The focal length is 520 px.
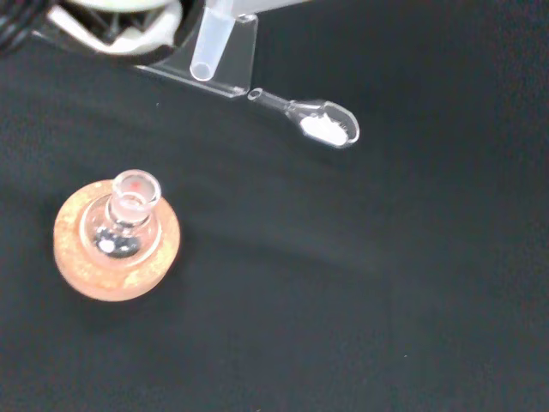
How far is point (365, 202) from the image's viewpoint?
473mm

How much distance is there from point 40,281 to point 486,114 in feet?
1.579

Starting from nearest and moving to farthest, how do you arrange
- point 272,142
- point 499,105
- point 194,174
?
point 194,174 → point 272,142 → point 499,105

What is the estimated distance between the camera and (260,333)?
0.386 m

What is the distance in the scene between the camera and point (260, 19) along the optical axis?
516mm

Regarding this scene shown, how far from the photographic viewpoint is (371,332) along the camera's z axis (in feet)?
1.383

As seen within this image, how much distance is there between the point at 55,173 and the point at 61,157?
1.4 cm

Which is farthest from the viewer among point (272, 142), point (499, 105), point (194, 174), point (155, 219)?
point (499, 105)

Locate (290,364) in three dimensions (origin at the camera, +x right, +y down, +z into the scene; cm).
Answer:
(1.0, 11.6, 38.5)

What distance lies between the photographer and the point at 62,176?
377 millimetres

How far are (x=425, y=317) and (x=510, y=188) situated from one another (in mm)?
195

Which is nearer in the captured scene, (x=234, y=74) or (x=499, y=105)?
(x=234, y=74)

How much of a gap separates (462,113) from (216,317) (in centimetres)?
36.1

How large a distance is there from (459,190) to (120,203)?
35.3cm

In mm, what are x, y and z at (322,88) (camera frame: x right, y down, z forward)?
(44, -115, 509)

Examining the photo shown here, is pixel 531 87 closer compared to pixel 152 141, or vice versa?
pixel 152 141

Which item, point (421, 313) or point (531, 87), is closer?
point (421, 313)

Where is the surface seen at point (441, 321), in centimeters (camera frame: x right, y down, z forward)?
(14.1, 9.8, 45.2)

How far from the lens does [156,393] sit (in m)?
0.343

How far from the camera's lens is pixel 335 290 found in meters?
0.425

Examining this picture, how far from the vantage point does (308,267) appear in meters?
0.423

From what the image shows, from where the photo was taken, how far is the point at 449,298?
465mm

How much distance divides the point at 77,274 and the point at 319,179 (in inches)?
8.69
